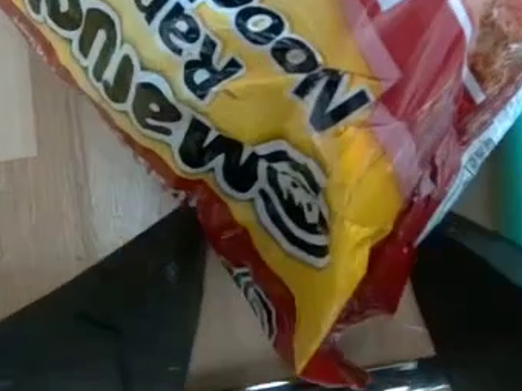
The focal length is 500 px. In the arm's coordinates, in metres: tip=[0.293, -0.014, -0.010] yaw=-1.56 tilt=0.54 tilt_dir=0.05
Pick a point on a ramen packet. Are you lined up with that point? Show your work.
Ramen packet: at (286, 68)
Spot straight below the gripper: (314, 230)
Gap right in the image ~ -0.007 m
Gap up in the image ~ 0.021 m
Image right, in the arm's axes = (cos(yaw), sin(yaw)) = (cos(-1.56), sin(-1.56)) = (0.011, -1.000)
Image up, in the arm's axes = (-sin(yaw), cos(yaw)) = (1.000, 0.011)
Move = gap right * image right + gap up * image up = -0.007 * (0.011, -1.000) + 0.021 * (1.000, 0.011) = (0.021, 0.007) m
Goal = tip + move = (0.293, -0.014) + (0.021, 0.007) = (0.314, -0.007) m
Distance to move = sqrt(0.021**2 + 0.007**2) = 0.022 m
Lined up (within 0.02 m)? 0.022 >= 0.02, so no
